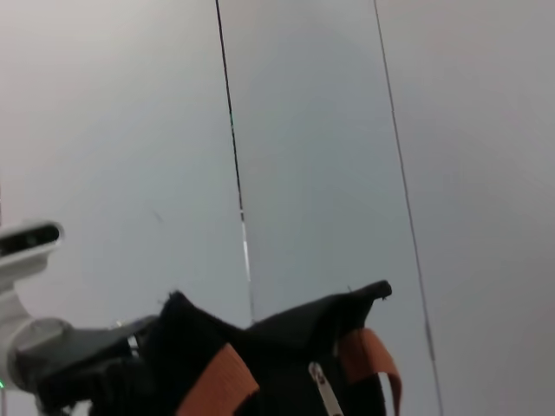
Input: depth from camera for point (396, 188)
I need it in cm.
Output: Around 67.0 cm
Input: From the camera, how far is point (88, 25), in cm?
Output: Around 87.0 cm
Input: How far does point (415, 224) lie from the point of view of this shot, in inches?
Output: Around 25.6 in
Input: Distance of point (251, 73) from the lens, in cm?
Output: Around 87.9 cm
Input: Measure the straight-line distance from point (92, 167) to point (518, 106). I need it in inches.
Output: Around 24.7 in
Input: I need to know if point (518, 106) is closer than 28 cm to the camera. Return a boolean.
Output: False
